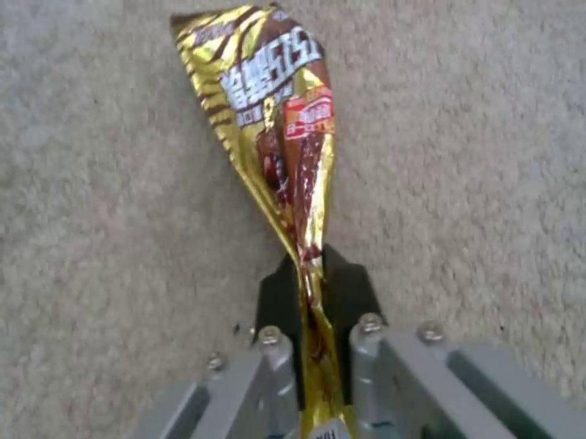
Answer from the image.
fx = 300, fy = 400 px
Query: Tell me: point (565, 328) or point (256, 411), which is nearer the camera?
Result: Point (256, 411)
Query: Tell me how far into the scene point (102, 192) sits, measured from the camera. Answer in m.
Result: 0.143 m
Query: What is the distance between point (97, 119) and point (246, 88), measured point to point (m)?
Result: 0.081 m
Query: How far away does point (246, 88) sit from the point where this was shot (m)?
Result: 0.138 m
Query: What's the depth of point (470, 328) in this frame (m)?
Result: 0.139 m
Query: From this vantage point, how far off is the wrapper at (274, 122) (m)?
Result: 0.135 m
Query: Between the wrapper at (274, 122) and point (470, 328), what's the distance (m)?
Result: 0.116 m
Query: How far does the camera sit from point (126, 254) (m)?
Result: 0.136 m
